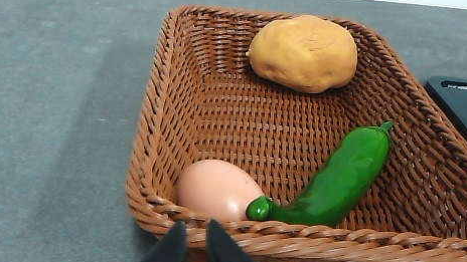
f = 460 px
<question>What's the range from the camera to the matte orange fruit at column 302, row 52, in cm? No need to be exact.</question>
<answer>38cm</answer>
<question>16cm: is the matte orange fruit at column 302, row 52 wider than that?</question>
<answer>no</answer>
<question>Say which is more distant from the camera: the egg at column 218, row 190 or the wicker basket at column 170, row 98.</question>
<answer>the wicker basket</answer>
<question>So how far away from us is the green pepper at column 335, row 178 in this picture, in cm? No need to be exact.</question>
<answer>28cm</answer>
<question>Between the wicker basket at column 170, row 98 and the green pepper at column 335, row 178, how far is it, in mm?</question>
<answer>117mm</answer>
